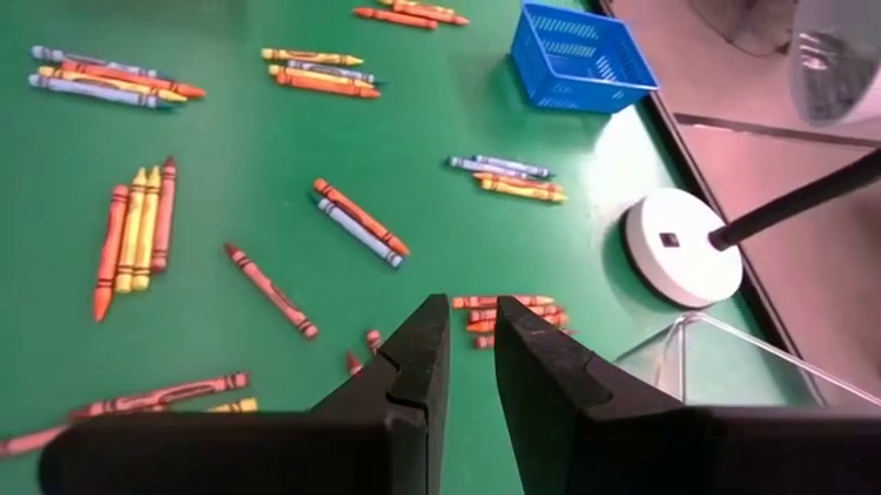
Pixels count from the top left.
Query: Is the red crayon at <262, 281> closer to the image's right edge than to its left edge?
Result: no
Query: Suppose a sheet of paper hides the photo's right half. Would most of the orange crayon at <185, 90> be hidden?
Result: no
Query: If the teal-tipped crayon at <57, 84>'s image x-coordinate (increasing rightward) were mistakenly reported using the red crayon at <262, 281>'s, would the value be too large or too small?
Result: too large
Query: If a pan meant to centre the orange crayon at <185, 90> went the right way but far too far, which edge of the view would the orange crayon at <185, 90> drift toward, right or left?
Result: right
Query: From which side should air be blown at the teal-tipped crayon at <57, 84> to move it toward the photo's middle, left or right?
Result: left
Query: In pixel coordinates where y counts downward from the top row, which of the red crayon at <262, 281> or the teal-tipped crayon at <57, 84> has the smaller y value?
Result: the teal-tipped crayon
